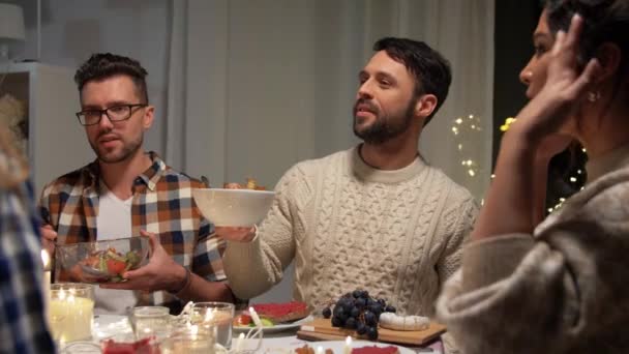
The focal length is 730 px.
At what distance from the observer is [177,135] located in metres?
3.55

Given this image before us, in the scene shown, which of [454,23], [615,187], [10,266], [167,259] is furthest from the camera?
[454,23]

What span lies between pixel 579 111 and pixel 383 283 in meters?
1.30

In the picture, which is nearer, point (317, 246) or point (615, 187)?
point (615, 187)

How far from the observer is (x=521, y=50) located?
3396 millimetres

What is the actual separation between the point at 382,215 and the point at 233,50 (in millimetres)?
1446

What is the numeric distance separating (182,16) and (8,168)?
127 inches

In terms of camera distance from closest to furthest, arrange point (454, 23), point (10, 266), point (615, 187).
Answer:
point (10, 266) → point (615, 187) → point (454, 23)

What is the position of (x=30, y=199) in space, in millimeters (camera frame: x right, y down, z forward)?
(-198, 16, 511)

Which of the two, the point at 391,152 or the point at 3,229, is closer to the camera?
the point at 3,229

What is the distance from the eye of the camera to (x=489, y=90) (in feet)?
10.5

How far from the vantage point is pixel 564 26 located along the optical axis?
1212 mm

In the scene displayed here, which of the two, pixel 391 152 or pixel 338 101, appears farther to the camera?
pixel 338 101

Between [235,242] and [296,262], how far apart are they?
1.16 feet

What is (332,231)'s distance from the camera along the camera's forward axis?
2510mm

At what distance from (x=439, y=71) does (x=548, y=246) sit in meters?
1.71

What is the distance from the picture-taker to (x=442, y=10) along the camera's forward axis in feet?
10.6

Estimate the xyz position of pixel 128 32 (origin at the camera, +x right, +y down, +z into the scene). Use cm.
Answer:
(-95, -74, 375)

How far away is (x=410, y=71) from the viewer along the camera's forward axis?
8.68ft

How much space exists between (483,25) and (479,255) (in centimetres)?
231

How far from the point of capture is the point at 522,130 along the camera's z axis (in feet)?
3.76

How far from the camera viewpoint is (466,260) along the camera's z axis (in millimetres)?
1154

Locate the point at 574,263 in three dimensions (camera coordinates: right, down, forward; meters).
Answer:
(0.37, 0.12, 1.04)
